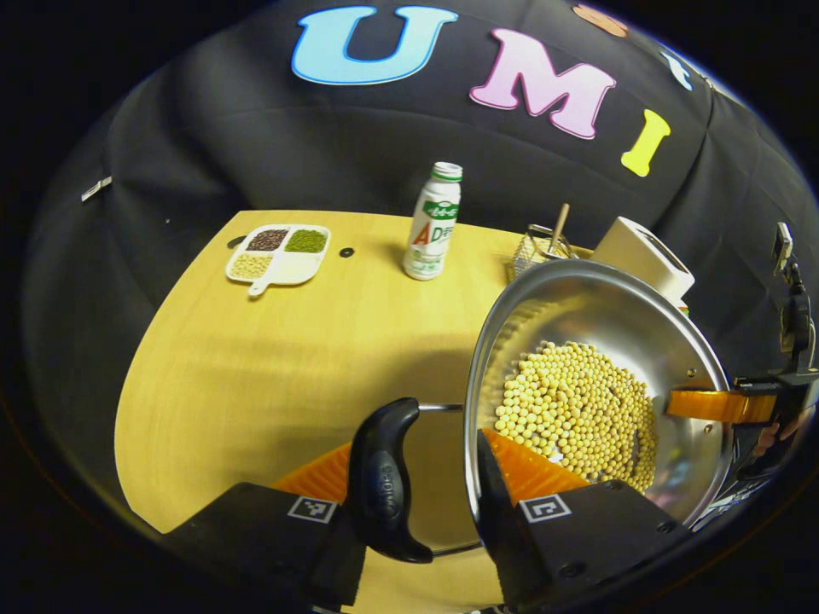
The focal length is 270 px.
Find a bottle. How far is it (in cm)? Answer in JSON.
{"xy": [438, 199], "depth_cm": 32.0}
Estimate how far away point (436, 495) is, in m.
0.21
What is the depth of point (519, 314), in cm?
18.7
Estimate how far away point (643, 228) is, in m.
0.45
